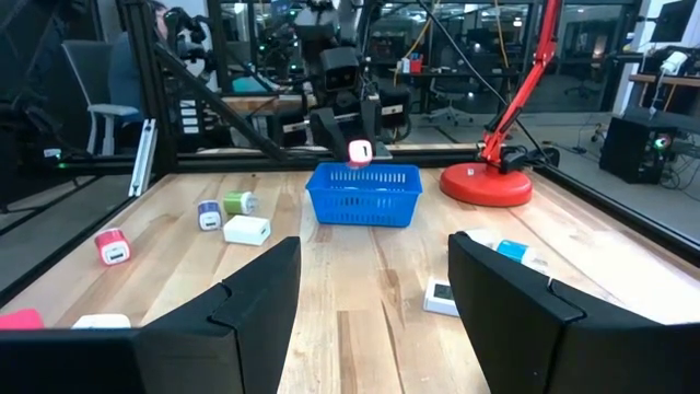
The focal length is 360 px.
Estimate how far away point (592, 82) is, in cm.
448.3
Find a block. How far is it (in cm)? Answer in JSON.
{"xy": [359, 151], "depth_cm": 43.5}
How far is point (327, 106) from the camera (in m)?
0.472
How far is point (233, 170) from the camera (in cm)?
70.6
